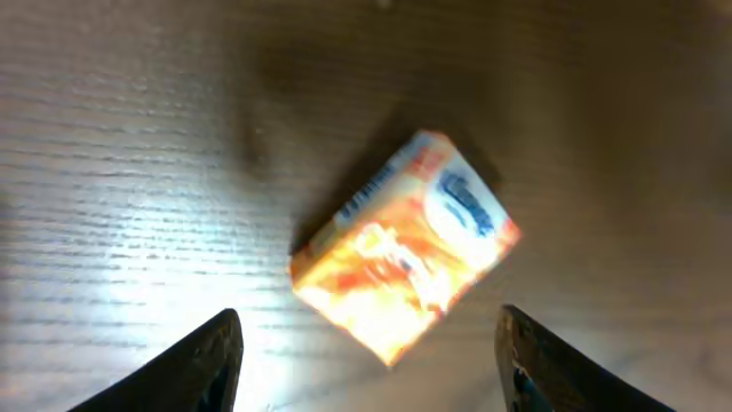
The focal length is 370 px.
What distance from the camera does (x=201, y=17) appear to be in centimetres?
11.9

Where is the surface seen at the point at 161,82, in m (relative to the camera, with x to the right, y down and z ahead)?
(-0.066, -0.040, 0.121)

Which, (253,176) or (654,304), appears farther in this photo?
(654,304)

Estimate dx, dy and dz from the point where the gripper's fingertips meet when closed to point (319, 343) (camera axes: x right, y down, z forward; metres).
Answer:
(-0.019, 0.027, 0.070)

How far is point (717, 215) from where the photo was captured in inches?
8.09

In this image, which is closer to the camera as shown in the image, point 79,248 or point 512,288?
point 79,248

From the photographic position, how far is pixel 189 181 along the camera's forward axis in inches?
5.18

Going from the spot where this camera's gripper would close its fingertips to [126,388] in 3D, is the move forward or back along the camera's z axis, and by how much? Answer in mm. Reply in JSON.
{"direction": "back", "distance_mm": 35}

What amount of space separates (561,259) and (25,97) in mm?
224

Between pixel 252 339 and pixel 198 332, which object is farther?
pixel 252 339

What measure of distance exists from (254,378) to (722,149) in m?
0.259

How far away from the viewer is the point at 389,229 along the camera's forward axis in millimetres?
126

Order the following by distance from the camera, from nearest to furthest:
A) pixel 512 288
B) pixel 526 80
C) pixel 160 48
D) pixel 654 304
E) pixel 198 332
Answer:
pixel 198 332, pixel 160 48, pixel 526 80, pixel 512 288, pixel 654 304

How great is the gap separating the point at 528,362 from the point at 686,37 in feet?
0.587

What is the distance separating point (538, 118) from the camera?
0.523 feet

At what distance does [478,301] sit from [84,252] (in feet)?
0.543

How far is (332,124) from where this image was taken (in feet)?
0.454

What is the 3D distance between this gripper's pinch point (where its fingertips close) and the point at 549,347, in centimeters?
4.3

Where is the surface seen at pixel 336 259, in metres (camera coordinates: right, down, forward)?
(-0.009, 0.019, 0.127)

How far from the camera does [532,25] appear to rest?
0.482 ft

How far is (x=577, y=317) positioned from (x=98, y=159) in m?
0.232

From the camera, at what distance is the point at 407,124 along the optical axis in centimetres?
14.6

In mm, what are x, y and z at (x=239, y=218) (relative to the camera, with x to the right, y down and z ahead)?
(-46, 5, 140)

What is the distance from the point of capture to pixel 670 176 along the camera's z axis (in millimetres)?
188

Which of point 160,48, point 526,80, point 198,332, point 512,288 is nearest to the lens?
point 198,332

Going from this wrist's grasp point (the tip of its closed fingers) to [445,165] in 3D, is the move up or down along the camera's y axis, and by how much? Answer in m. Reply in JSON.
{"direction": "up", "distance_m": 0.049}

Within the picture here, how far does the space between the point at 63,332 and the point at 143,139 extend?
0.260ft
